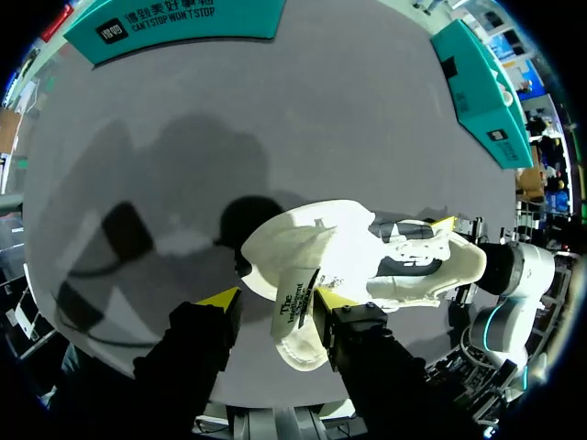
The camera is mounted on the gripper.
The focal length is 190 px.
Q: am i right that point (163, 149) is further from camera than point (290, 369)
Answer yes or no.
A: No
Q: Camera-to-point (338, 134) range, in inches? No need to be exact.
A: 9 inches
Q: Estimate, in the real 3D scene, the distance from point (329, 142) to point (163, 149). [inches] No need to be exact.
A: 8 inches
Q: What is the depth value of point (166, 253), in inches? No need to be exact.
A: 8 inches
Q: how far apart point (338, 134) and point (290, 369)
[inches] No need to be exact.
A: 13 inches
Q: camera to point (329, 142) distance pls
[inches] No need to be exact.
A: 8 inches
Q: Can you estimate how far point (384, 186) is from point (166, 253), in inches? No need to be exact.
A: 11 inches
